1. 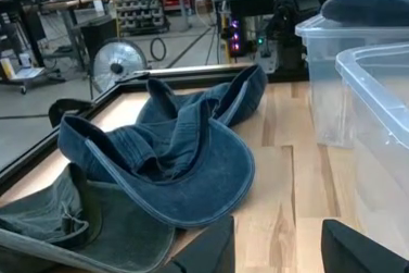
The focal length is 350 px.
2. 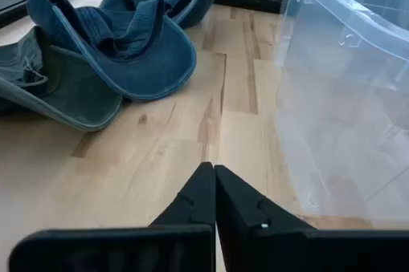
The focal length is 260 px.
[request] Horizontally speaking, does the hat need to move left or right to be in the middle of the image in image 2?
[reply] right
